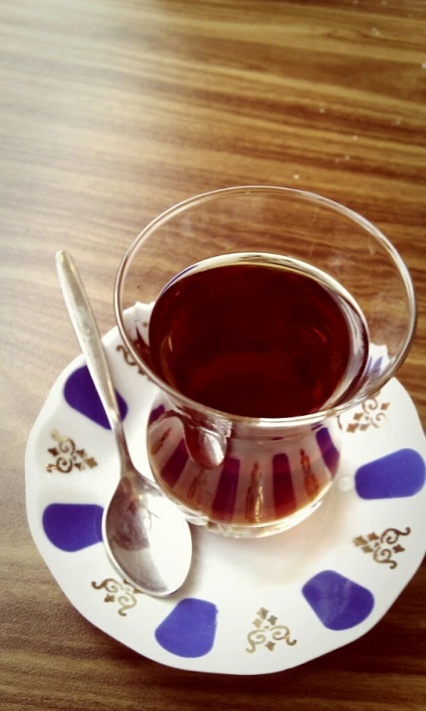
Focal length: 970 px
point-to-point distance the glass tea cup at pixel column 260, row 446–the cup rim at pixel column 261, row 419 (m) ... 0.022
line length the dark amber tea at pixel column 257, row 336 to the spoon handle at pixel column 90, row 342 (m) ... 0.043
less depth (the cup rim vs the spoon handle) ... cup rim
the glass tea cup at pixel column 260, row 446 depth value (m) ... 0.210
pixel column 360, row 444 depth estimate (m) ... 0.240
